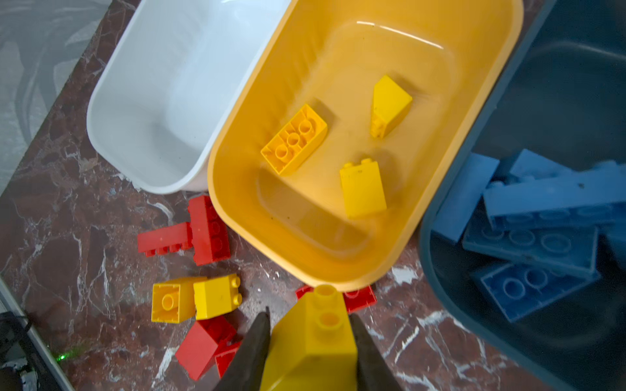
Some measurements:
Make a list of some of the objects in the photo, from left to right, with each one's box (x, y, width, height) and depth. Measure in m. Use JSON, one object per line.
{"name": "white plastic bin", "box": [87, 0, 202, 194], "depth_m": 0.284}
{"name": "red toy block", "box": [137, 222, 56, 35], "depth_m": 0.227}
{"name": "red toy block", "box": [175, 316, 61, 65], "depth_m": 0.205}
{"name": "red toy block", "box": [188, 195, 43, 71], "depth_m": 0.217}
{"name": "yellow plastic bin", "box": [208, 0, 315, 291], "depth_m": 0.238}
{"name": "red toy block", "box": [215, 342, 26, 37], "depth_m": 0.207}
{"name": "red toy block", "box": [343, 286, 34, 28], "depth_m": 0.187}
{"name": "blue toy block", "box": [432, 153, 67, 91], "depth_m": 0.163}
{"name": "blue toy block", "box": [462, 211, 137, 67], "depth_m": 0.140}
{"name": "blue toy block", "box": [472, 263, 129, 60], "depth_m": 0.158}
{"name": "blue toy block", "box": [495, 149, 78, 31], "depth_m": 0.156}

